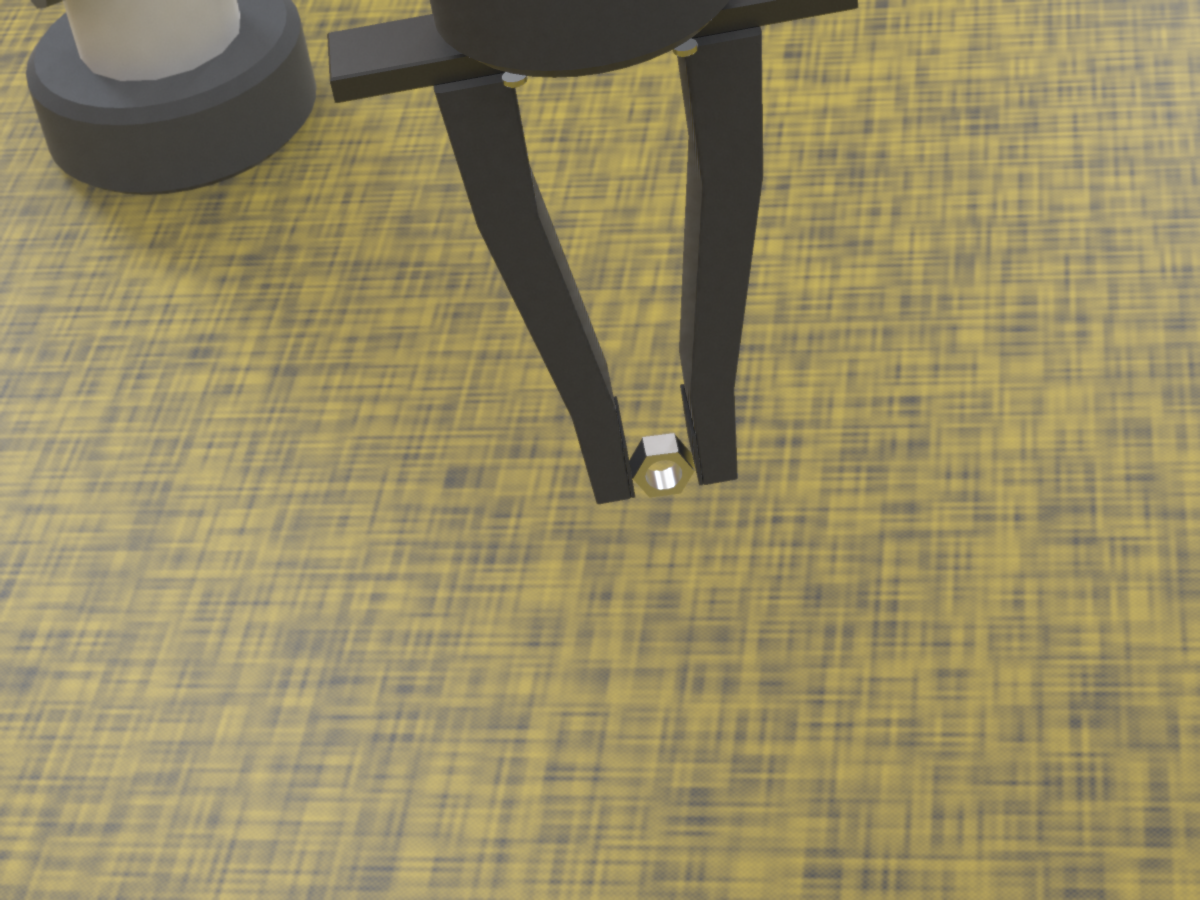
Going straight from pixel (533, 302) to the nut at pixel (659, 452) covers 6 centimetres.
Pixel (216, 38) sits 86 centimetres from the camera.
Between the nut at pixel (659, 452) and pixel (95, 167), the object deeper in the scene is pixel (95, 167).
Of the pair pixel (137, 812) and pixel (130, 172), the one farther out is pixel (130, 172).
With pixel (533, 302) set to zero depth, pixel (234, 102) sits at 29 centimetres.
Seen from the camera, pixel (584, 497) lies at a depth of 72 centimetres.
